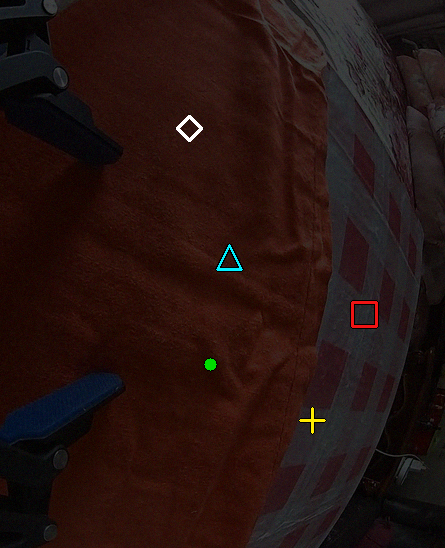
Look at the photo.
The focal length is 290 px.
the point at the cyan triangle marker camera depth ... 14.7 cm
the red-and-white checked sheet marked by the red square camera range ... 27.5 cm
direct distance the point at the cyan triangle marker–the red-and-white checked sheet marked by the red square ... 20.2 cm
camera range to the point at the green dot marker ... 13.9 cm
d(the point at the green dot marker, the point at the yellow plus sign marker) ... 14.8 cm
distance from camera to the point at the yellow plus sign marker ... 22.3 cm
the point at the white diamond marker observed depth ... 13.5 cm
